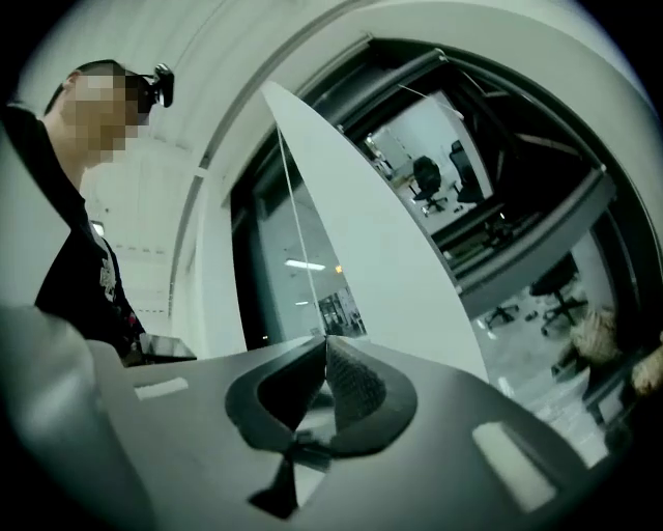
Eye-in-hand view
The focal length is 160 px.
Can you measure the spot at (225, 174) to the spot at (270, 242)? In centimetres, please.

74.2 cm

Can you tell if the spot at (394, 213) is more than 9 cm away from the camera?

Yes

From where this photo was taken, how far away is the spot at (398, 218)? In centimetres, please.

13.4 cm

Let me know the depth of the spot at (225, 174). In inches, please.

43.3 in

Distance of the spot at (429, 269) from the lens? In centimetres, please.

11.4 cm

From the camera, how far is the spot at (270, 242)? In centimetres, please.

119.0 cm

